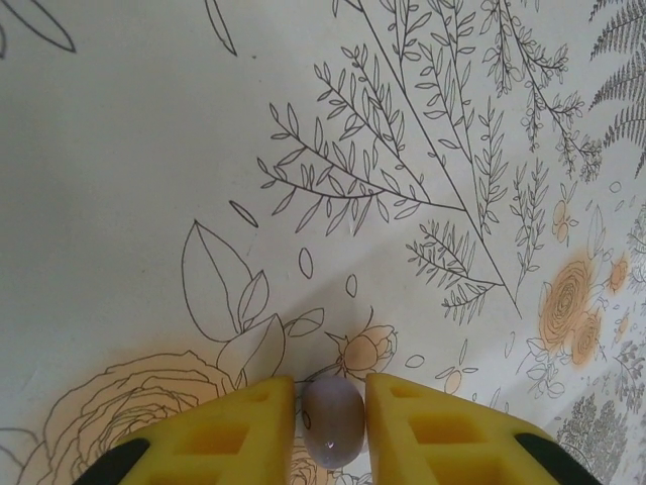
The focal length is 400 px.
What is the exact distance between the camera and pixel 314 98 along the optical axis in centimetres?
8.0

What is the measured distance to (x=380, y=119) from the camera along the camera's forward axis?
91mm

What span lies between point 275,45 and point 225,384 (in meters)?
0.069

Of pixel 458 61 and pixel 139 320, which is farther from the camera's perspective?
pixel 458 61

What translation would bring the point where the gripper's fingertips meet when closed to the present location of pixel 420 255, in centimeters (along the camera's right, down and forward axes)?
(2.5, -3.2, 1.7)

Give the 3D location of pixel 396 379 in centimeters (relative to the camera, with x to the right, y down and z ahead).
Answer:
(1.5, 3.0, 8.6)

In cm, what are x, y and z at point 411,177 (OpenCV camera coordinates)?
(2.2, -1.7, 10.1)

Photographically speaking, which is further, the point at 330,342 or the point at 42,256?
the point at 330,342

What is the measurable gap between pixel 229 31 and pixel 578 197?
0.152 meters

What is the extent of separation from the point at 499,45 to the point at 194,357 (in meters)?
0.112

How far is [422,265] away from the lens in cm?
11.2

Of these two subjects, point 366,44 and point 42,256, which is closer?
point 42,256

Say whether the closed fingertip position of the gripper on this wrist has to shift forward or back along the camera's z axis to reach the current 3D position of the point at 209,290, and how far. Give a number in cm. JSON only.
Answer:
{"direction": "back", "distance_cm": 1.7}

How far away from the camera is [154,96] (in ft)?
0.208

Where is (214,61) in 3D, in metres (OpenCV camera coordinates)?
(-0.019, -0.031, 0.068)

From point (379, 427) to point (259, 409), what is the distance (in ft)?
0.074

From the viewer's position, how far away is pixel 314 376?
9.8cm

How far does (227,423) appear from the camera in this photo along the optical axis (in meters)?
0.071

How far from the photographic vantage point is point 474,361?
0.141 m

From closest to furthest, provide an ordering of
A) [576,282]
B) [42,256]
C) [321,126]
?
1. [42,256]
2. [321,126]
3. [576,282]

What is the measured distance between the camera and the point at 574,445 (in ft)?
0.756

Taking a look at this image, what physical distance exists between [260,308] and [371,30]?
2.53 inches

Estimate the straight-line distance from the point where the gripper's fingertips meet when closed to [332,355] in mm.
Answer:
10

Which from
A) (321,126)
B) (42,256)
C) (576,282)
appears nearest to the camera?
(42,256)

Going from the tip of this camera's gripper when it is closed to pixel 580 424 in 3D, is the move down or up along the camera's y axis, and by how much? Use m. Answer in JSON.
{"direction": "down", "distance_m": 0.071}

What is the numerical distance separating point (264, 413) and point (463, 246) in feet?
0.259

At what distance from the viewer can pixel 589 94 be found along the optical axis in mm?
145
